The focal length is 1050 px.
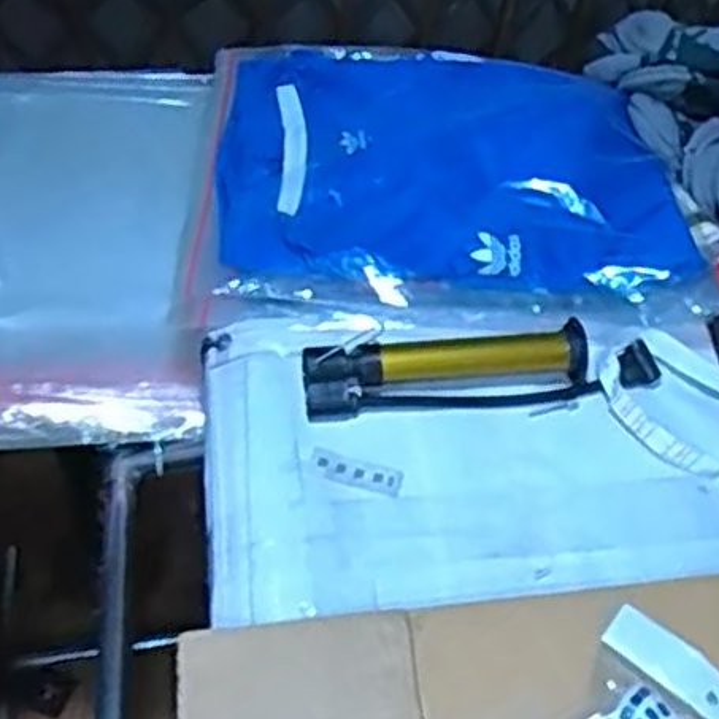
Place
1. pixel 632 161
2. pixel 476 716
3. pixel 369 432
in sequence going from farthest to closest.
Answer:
pixel 632 161 → pixel 369 432 → pixel 476 716

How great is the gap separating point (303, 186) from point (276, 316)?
118 millimetres

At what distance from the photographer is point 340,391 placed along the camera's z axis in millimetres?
712

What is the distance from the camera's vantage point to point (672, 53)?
3.062 ft

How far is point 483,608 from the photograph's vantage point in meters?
0.647

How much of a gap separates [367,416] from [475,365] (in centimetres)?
8.4

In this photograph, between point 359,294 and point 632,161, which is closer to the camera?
point 359,294

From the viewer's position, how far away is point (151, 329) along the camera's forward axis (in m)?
0.827

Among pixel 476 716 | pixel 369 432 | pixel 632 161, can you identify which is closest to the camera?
pixel 476 716

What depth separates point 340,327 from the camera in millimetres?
736

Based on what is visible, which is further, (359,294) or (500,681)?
(359,294)

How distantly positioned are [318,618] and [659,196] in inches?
16.49

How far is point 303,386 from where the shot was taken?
2.344 feet

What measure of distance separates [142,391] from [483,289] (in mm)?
262

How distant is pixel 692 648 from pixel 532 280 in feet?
0.900

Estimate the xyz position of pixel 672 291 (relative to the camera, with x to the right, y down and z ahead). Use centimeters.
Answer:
(23.3, -5.0, 76.8)

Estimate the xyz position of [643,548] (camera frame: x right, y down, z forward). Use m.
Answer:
(0.184, 0.120, 0.689)

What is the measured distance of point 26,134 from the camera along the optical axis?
39.92 inches

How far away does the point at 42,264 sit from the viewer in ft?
2.962

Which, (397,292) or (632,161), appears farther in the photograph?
(632,161)

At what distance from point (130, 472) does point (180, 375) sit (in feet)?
0.284

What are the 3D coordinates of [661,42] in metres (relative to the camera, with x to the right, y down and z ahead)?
(0.287, -0.301, 0.951)

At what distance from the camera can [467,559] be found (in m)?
0.669
